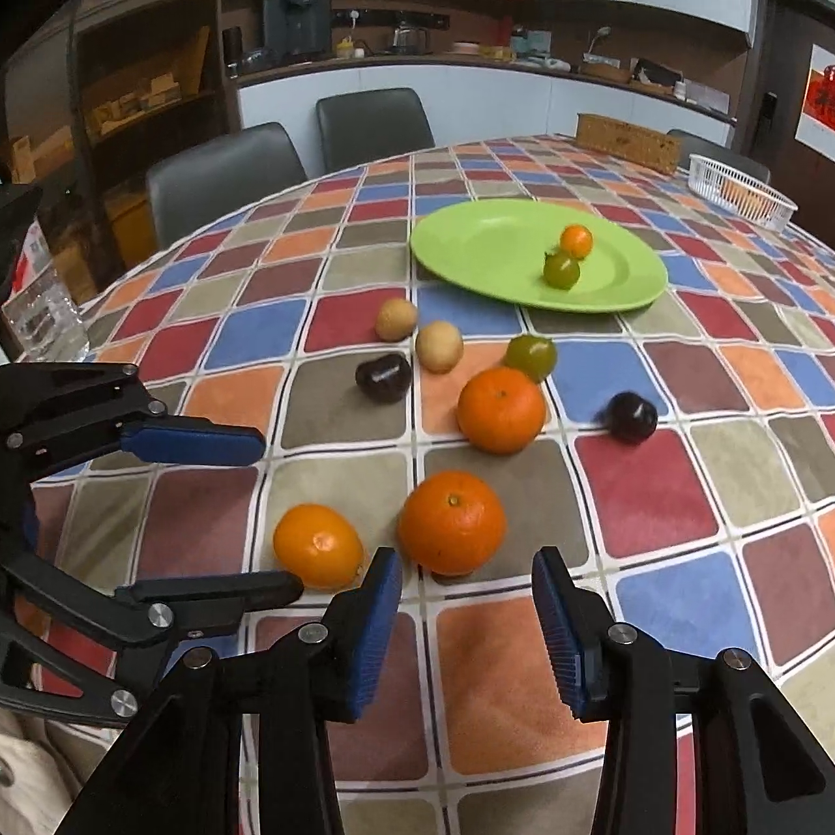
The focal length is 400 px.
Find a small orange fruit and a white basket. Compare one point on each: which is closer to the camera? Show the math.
Small orange fruit: at (452, 528), depth ≈ 13.9 cm
White basket: at (719, 184), depth ≈ 53.5 cm
Depths: 13.9 < 53.5
Closer to the camera: small orange fruit
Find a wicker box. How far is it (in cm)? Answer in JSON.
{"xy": [640, 145], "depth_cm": 67.2}
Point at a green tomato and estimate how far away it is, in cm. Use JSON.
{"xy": [560, 266], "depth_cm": 26.8}
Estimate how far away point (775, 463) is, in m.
0.199
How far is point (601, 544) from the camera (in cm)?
16.8
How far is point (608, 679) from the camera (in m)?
0.071
